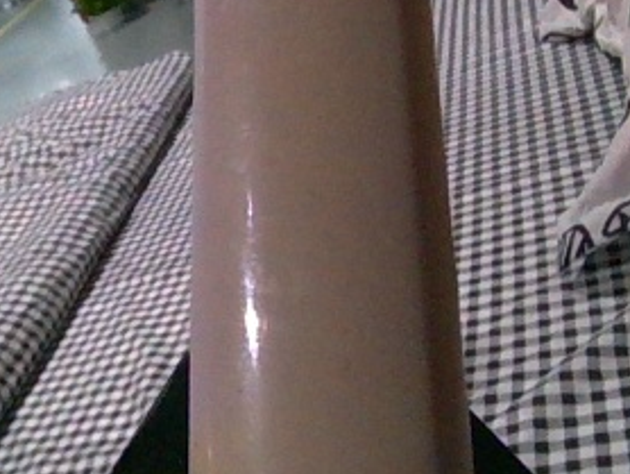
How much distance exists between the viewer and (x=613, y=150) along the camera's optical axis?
764mm

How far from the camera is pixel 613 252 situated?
2.687 ft

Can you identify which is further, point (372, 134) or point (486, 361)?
point (486, 361)

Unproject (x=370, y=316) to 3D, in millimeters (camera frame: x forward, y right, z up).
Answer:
(70, 4, -6)

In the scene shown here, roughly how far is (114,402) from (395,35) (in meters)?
0.91

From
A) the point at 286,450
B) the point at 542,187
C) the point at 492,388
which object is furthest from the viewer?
the point at 542,187

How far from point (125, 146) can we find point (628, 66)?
0.84m

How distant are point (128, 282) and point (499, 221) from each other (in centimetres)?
47.9

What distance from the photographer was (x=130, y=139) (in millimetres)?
1445

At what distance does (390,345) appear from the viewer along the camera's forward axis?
7.0 centimetres

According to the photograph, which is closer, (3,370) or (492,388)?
(492,388)

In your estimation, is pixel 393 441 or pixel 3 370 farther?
pixel 3 370

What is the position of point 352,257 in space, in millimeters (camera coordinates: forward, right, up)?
(71, 3, -2)

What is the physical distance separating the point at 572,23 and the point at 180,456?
1.13 meters

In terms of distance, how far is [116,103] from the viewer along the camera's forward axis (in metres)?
1.58

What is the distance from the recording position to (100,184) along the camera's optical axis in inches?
52.15

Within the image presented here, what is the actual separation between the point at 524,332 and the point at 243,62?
738mm

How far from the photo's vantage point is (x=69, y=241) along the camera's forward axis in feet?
3.94

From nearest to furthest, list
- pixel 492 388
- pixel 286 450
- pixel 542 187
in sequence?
pixel 286 450
pixel 492 388
pixel 542 187

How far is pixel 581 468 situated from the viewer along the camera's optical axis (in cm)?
64.7

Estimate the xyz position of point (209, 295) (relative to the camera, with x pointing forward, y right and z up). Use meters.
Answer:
(0.074, -0.009, -0.005)

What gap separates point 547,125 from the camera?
40.81 inches
